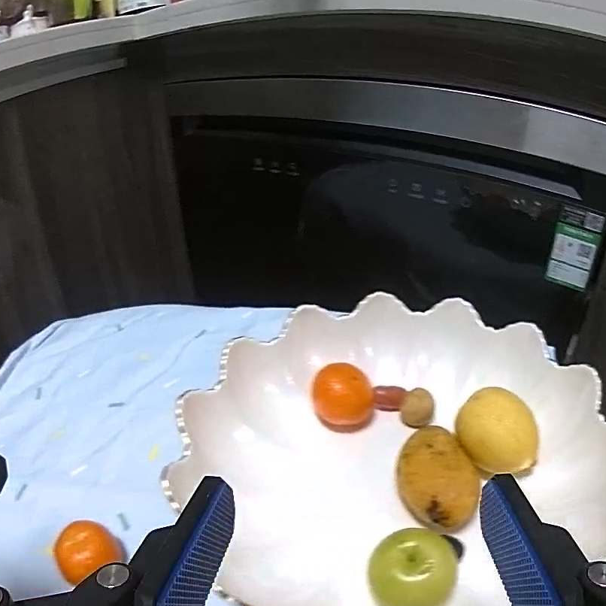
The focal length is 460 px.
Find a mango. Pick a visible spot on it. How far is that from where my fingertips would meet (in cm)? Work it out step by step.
Where the fingertips would meet: pixel (359, 488), depth ≈ 12.9 cm
Mango: pixel (437, 478), depth ≈ 26.4 cm
Ahead = object depth − fingertip depth = 26.4 − 12.9 = 13.5 cm
Right of the fingertips ≈ 4.7 cm
Down from the fingertips ≈ 3.3 cm
Total distance = √(ahead² + right² + down²) = √(13.5² + 4.7² + 3.3²) = 14.7 cm
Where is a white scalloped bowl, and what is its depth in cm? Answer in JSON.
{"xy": [274, 443], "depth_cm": 31.9}
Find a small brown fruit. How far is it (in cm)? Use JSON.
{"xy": [416, 407], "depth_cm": 33.2}
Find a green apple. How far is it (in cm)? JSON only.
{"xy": [412, 570], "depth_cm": 21.2}
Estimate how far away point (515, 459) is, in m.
0.28
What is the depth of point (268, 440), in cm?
31.8
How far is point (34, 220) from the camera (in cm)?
48.2
